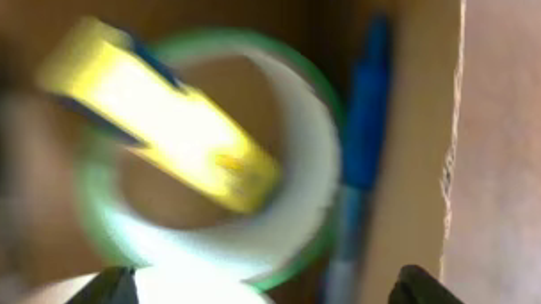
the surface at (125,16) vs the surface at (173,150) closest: the surface at (173,150)
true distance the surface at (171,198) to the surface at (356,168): 83 mm
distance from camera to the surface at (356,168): 192 mm
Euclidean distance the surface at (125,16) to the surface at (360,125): 98 mm
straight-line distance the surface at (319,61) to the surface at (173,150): 83 mm
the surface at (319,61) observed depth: 234 mm
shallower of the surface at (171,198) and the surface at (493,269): the surface at (171,198)
